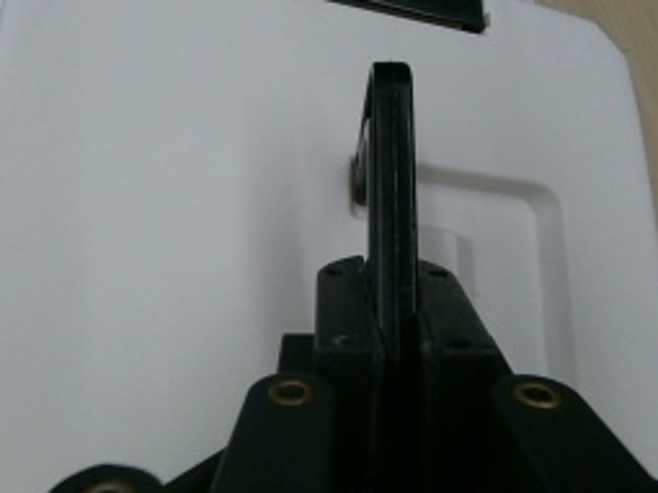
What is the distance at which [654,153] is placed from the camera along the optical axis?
43.4cm

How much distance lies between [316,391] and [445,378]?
1.8 centimetres

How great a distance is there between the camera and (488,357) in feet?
0.250

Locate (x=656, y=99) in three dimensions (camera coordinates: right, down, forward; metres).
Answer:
(0.263, -0.118, 0.453)

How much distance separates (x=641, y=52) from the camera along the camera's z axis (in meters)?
0.466

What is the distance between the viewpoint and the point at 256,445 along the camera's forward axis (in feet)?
0.203

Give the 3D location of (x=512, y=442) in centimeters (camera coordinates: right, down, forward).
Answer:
(2.1, 2.3, 6.4)

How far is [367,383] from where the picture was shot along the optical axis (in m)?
0.077

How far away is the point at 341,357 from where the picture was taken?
77 millimetres

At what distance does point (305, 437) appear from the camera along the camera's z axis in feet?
0.207

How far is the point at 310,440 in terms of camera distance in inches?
2.47

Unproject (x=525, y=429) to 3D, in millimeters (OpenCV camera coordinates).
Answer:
(23, 21, 64)

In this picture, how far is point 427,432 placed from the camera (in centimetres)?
7.7

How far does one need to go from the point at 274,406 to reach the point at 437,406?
0.023 metres
